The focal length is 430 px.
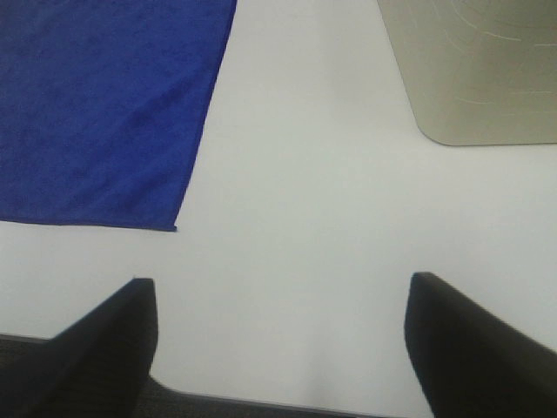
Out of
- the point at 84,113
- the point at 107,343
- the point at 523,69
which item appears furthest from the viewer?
the point at 84,113

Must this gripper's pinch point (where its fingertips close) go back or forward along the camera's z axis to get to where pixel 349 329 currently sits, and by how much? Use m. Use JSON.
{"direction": "forward", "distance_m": 0.214}

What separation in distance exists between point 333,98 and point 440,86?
121mm

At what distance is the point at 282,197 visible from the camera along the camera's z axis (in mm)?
400

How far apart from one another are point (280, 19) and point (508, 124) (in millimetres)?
297

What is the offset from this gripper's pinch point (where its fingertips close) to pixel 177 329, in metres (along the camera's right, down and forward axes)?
(-0.077, 0.072, 0.214)

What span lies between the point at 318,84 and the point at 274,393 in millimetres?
318

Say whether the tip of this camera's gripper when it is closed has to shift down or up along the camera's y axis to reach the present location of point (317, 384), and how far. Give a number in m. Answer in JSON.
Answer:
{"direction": "down", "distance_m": 0.105}

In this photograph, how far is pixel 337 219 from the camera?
0.387 m

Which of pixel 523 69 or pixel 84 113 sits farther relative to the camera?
pixel 84 113

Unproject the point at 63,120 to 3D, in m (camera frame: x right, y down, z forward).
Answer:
(-0.219, -0.075, 0.447)

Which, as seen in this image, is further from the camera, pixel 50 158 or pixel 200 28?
pixel 200 28

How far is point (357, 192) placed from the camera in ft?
1.322

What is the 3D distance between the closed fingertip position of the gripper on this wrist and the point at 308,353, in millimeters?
224

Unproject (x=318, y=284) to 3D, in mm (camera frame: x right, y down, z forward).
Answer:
(33, 74, 354)

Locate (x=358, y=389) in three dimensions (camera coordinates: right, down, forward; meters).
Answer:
(0.056, 0.139, 0.312)

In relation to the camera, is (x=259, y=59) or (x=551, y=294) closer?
(x=551, y=294)

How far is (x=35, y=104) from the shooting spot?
0.459 m

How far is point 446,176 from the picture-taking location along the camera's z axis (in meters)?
0.413

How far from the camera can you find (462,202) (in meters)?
0.398

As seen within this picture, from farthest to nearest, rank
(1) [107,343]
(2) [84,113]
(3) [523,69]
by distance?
1. (2) [84,113]
2. (3) [523,69]
3. (1) [107,343]

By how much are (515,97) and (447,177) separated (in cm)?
8.7

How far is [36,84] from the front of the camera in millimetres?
475

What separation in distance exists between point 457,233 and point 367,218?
0.253 ft

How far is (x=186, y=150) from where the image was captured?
1.406ft

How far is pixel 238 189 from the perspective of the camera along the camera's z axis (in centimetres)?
40.5

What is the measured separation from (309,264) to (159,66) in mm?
288
